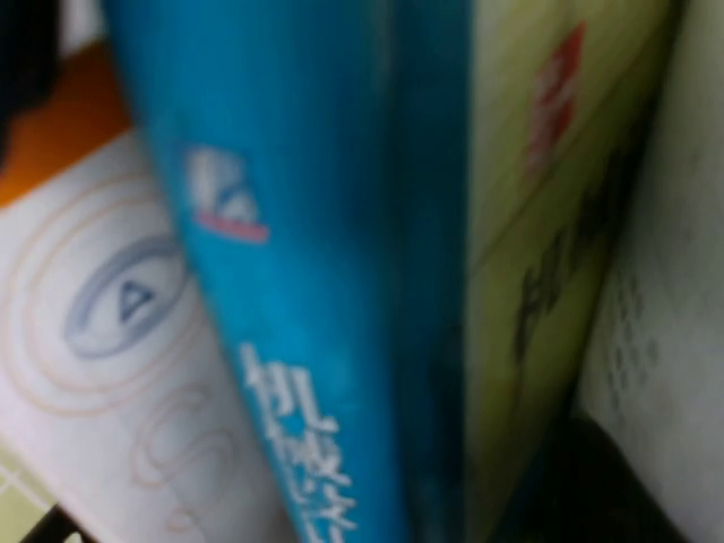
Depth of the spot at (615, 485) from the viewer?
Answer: approx. 8.9 cm
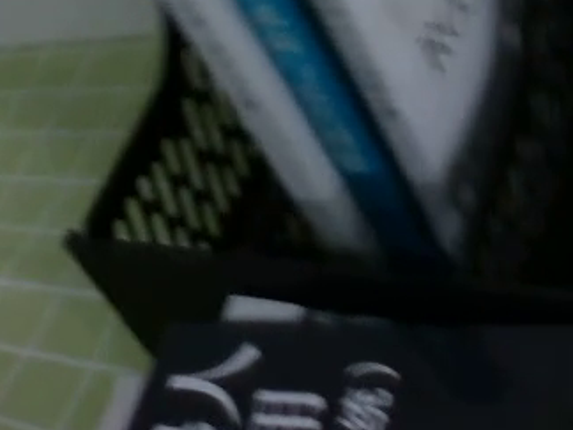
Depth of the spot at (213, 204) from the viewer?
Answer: approx. 52.8 cm
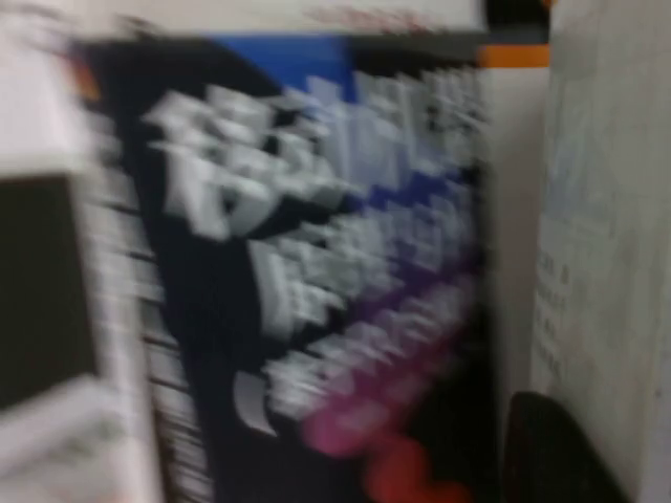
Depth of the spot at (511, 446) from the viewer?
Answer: approx. 11.1 cm
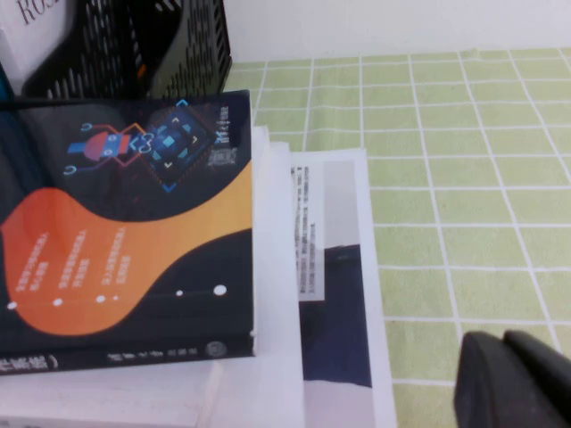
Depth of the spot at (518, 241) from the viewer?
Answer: approx. 32.7 cm
